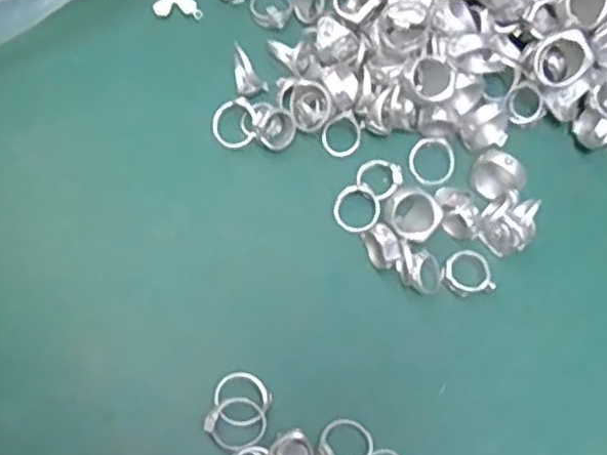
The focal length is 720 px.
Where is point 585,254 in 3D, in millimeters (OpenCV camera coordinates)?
(144, 15, 391)

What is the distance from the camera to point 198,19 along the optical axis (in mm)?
407

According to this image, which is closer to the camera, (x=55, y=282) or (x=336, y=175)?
(x=55, y=282)

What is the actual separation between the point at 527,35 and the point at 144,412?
28.5 centimetres

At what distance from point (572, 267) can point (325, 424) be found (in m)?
0.154

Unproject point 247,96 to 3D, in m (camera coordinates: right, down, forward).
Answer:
(-0.031, -0.069, 0.389)

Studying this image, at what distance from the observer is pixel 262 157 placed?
38.4 cm

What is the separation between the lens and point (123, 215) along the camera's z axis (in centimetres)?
36.7

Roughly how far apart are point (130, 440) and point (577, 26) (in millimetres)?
299

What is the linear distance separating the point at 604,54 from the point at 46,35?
295 millimetres

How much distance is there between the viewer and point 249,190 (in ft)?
1.244

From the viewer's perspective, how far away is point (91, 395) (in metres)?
0.332

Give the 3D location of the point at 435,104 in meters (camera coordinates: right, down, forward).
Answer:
(0.066, -0.062, 0.385)

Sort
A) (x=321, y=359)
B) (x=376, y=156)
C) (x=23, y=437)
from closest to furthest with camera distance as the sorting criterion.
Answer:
(x=23, y=437), (x=321, y=359), (x=376, y=156)

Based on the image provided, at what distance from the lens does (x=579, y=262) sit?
389mm

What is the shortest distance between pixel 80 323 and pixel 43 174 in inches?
3.28

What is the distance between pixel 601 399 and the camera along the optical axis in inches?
14.38

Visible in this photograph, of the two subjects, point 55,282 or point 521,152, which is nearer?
point 55,282

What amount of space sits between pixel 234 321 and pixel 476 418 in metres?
0.126

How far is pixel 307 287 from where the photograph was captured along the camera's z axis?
365mm

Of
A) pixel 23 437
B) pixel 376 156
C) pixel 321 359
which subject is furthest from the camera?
pixel 376 156

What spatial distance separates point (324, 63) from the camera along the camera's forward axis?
0.392 m
